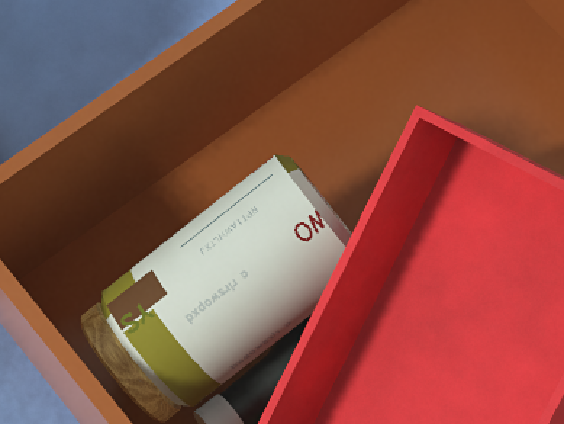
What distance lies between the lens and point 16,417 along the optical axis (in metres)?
1.084

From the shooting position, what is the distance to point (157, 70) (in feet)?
3.424

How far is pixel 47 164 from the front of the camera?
3.398 feet

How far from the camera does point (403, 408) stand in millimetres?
988

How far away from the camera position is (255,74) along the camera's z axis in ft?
3.694
